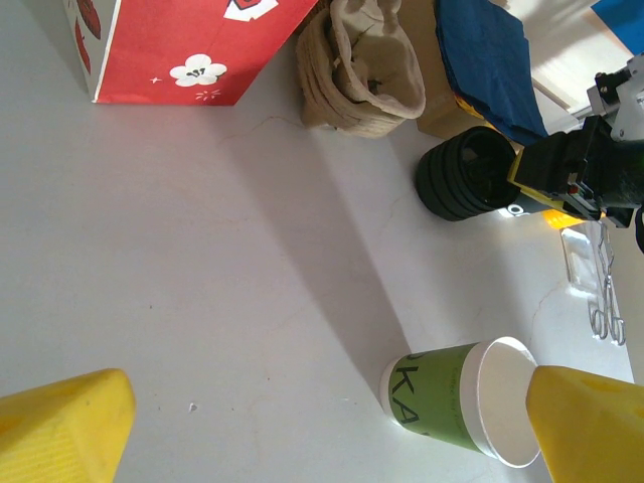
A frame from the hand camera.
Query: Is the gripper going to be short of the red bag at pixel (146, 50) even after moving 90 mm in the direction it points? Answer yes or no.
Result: Yes.
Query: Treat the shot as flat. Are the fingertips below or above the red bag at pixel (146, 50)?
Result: Below.
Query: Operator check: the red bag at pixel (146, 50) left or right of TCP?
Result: left
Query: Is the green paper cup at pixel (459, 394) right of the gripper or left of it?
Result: right
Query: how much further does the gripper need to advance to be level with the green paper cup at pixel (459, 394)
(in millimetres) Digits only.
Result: 131
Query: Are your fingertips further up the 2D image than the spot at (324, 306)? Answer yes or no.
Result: No.
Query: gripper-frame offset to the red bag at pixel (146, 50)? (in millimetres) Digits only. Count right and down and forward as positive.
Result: -106, -73, 185
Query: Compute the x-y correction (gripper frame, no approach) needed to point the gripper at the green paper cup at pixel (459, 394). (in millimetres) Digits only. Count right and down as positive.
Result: 92, 142
